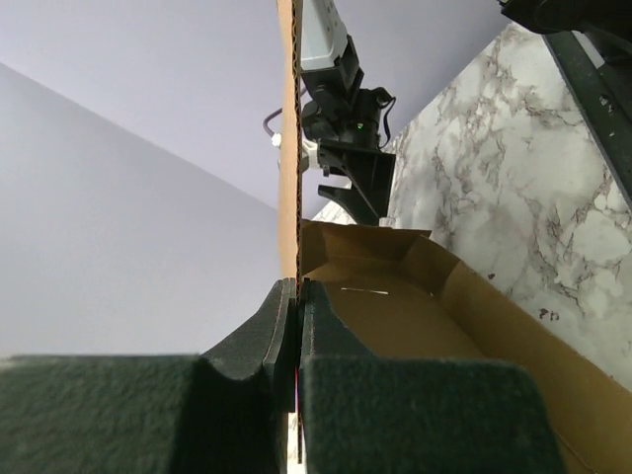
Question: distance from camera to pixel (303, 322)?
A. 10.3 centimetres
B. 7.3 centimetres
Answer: A.

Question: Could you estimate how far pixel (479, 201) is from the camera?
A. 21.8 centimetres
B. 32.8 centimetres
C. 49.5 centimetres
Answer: C.

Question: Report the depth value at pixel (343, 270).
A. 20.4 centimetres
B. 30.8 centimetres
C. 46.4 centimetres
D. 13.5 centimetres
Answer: C.

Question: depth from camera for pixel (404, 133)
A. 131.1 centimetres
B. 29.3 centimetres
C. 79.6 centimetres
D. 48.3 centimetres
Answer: C.

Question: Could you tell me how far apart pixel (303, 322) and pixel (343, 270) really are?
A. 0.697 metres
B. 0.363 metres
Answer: B.

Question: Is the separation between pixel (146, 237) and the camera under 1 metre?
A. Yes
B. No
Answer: A.

